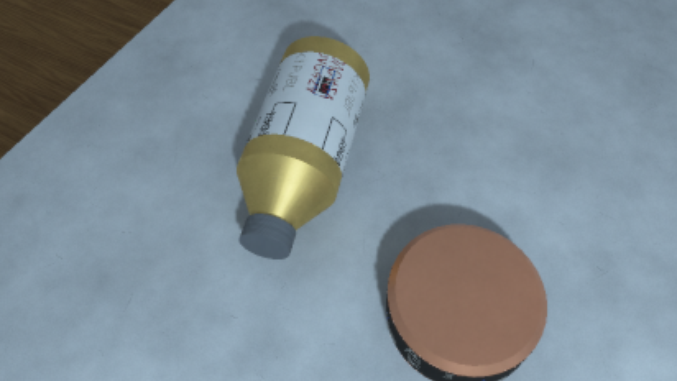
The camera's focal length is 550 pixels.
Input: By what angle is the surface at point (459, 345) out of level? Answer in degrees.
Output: 0 deg
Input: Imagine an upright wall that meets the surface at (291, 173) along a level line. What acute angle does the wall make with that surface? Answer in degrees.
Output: 52 deg
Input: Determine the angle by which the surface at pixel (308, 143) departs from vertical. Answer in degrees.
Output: 66 deg
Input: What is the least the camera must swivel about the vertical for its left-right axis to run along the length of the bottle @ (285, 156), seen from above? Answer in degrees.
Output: 76 deg
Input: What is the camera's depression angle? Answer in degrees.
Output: 58 deg
